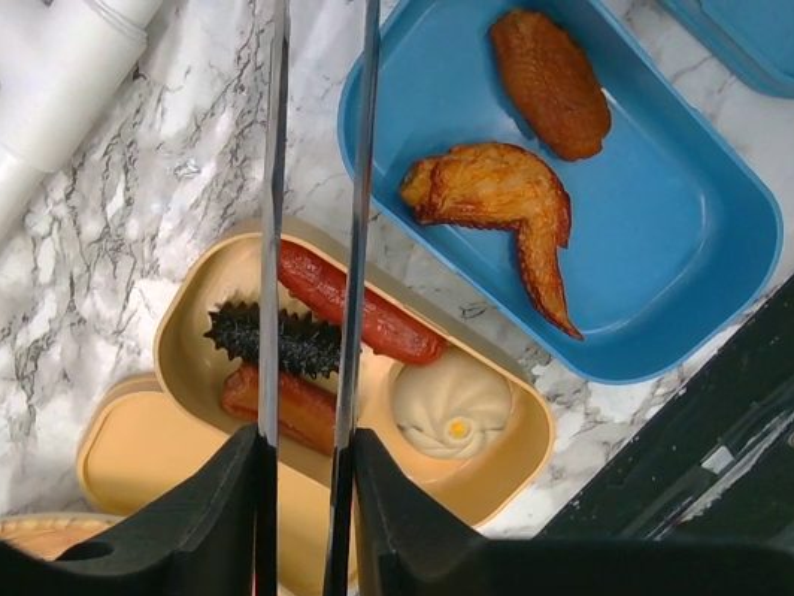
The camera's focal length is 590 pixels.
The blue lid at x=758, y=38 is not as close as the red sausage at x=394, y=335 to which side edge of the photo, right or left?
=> Left
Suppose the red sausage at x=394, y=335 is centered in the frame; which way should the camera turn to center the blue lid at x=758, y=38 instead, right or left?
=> Right
